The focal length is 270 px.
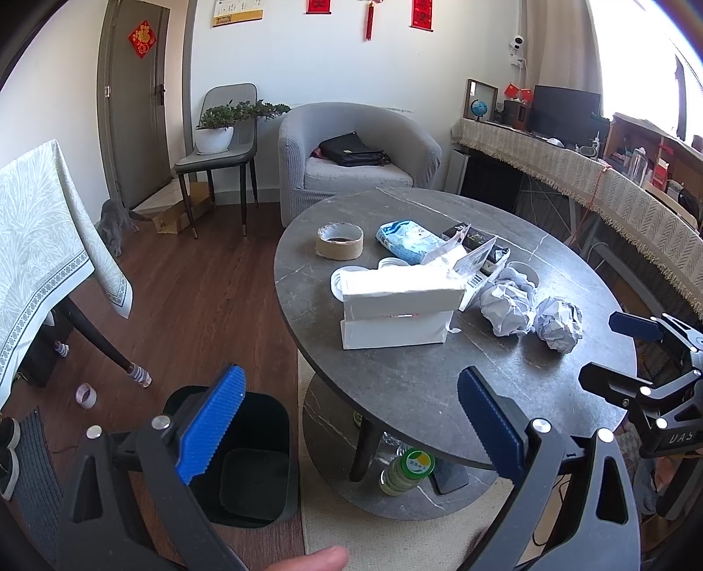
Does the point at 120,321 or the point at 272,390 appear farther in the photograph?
the point at 120,321

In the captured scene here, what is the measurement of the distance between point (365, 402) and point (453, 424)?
0.182 feet

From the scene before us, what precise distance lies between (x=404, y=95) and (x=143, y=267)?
176.4cm

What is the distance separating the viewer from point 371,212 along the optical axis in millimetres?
361

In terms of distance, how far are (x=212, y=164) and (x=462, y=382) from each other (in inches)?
52.39

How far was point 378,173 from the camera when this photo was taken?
43.21 inches

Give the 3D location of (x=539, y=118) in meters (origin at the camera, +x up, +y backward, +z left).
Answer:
(1.117, -1.140, -1.232)

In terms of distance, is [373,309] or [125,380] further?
[125,380]

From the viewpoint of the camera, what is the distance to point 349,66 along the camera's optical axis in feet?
3.843

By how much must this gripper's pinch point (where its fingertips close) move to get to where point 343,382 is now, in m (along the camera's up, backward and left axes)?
(-0.021, -0.029, 0.003)

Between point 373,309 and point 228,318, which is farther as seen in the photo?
point 228,318

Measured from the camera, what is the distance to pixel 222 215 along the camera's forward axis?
1.503 metres

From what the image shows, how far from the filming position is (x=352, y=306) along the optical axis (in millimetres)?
155

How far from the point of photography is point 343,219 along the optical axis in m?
0.335

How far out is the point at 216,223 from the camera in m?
1.425

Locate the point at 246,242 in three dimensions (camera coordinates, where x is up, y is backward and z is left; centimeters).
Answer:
(24.1, -125.9, 51.1)

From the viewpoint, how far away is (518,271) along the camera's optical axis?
0.253 metres

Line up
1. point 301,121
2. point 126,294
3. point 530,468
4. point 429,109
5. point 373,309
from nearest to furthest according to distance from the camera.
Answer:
point 530,468 < point 373,309 < point 126,294 < point 301,121 < point 429,109

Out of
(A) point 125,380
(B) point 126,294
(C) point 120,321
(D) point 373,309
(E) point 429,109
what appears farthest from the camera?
(E) point 429,109

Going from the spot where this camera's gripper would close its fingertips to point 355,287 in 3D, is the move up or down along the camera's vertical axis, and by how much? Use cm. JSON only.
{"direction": "up", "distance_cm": 3.7}

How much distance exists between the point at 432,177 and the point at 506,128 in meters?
0.536

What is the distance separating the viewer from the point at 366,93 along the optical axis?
1.292 meters

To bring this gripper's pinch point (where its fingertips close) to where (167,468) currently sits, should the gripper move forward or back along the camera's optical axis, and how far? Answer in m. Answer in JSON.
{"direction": "back", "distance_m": 0.085}

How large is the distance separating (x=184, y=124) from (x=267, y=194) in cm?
78.7

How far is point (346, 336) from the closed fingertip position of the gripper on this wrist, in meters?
0.042

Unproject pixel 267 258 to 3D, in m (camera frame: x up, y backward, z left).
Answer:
(0.144, -1.165, 0.364)

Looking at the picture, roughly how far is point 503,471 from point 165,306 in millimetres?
1123
